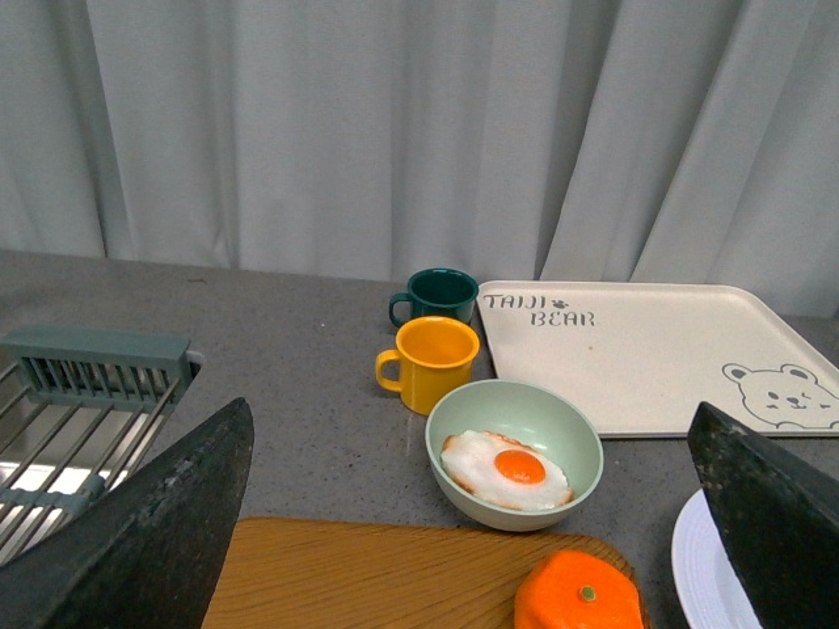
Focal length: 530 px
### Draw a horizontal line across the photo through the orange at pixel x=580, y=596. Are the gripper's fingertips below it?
No.

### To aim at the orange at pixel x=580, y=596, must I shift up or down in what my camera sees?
Down.

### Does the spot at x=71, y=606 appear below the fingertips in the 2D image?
Yes.

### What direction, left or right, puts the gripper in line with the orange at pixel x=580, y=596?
Right.

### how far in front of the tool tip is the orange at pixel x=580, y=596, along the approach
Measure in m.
0.091 m.

